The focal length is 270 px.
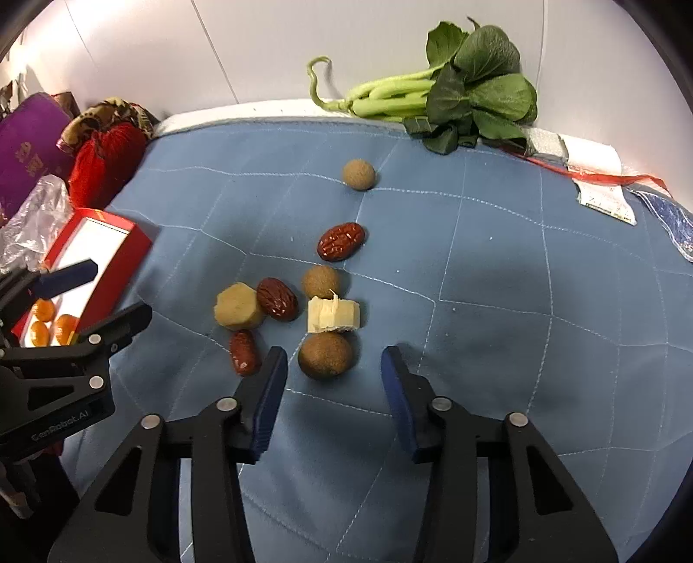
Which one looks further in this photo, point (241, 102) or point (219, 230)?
point (241, 102)

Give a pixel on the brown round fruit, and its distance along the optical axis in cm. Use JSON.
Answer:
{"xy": [325, 355], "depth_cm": 12.5}

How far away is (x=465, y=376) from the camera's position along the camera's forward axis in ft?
0.37

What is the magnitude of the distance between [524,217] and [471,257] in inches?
2.25

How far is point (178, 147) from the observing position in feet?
0.97

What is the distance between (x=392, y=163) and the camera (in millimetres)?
193

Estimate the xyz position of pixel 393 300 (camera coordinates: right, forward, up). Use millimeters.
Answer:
(33, 142, -9)

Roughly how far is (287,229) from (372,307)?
0.08 metres

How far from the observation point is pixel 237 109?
0.30 m

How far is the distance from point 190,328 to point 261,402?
0.379 ft

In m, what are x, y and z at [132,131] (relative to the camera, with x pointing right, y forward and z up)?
(-0.322, 0.284, 0.244)

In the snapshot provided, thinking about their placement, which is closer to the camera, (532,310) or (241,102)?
(532,310)

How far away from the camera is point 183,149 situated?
287mm

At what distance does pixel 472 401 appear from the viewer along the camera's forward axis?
0.11 meters

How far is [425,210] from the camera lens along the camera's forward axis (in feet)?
0.54

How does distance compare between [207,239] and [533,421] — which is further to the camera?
[207,239]

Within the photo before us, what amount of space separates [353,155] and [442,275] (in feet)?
0.43

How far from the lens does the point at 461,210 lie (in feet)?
0.51
